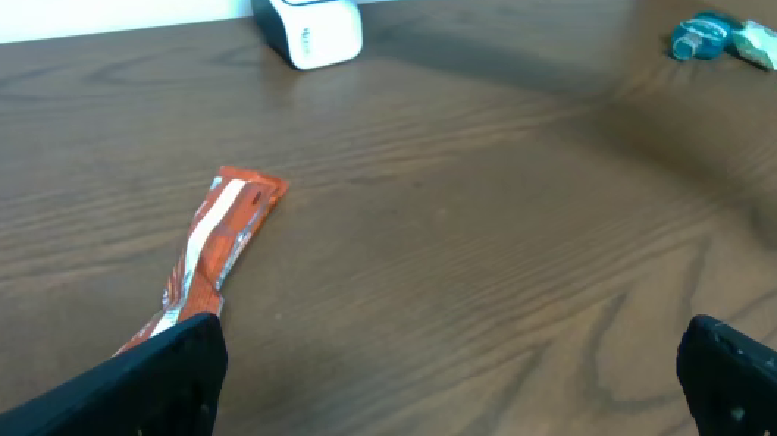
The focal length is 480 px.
If the bottle near (x=701, y=38) slides right in the image, does the sideways gap between it and the red packet near (x=244, y=194) get smaller?
No

With focus locked on the red packet near (x=244, y=194), does the bottle near (x=701, y=38) sit in front of the focus or behind the focus?
Behind the focus

To carry something from the bottle near (x=701, y=38) over to the red packet near (x=244, y=194), which direction in the camera image does the arm travel, right or left?
Left

Which has less clearance from the photo's top edge, the red packet near (x=244, y=194) or the bottle near (x=701, y=38)?
The bottle

